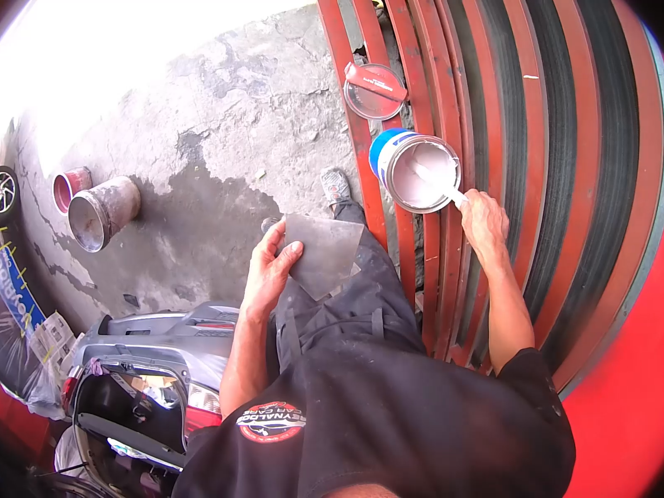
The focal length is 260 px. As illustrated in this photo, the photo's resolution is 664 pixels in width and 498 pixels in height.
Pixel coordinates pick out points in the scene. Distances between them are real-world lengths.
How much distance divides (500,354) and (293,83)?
1139 millimetres

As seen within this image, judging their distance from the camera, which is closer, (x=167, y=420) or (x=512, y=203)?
(x=512, y=203)

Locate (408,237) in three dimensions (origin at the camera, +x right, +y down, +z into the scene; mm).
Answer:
(238, -38, 777)

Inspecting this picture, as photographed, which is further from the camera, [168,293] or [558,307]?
[168,293]

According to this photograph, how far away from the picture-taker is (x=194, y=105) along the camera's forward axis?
925 mm

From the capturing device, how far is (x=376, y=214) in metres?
0.74

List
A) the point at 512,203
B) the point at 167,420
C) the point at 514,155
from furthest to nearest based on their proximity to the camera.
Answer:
the point at 167,420, the point at 512,203, the point at 514,155

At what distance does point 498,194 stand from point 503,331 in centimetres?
39.6

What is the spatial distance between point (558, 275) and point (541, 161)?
247 millimetres

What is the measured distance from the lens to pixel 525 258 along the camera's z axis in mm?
520

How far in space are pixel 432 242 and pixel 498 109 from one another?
47.7 centimetres

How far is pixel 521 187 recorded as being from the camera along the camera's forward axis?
0.60 meters

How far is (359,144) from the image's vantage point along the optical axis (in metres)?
0.64

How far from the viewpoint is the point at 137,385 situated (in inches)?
43.03

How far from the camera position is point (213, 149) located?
1044mm

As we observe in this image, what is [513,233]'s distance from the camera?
28.02 inches

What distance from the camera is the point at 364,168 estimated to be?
0.67 metres

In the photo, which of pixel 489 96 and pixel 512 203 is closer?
pixel 489 96

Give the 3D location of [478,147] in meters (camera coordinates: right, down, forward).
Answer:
(0.537, -0.379, 0.778)

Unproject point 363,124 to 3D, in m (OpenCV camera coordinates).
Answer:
(0.083, -0.325, 0.609)

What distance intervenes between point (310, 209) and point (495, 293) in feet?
3.30

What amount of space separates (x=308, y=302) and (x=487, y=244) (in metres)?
0.52

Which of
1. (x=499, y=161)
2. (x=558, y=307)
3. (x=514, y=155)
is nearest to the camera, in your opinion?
(x=558, y=307)
